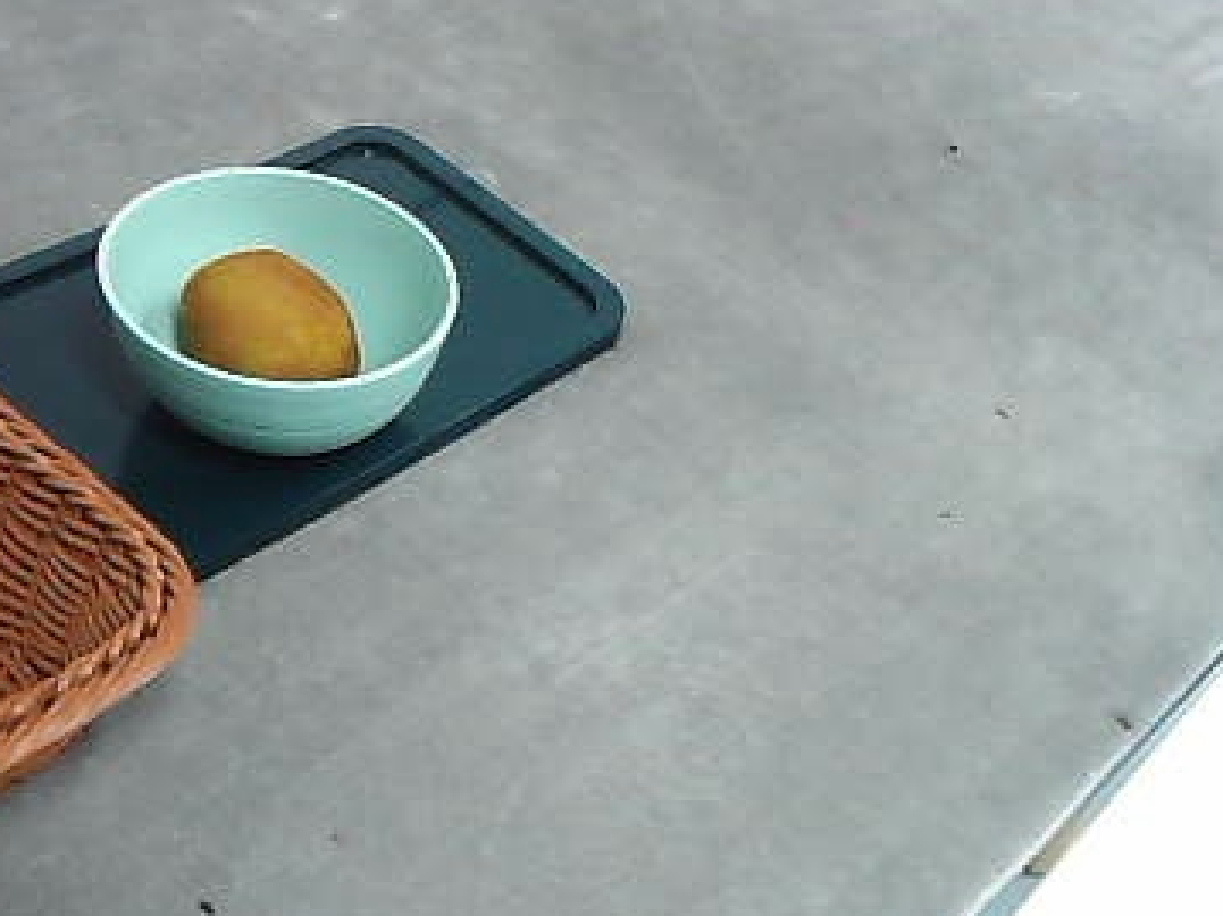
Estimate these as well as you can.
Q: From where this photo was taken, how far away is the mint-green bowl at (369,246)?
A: 0.571 metres
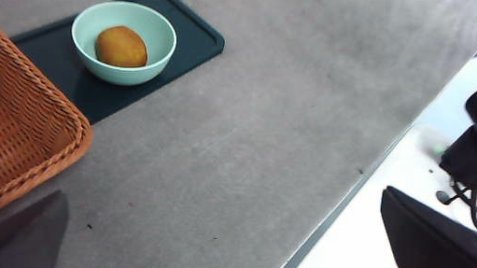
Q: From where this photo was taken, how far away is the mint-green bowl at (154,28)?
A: 0.549 metres
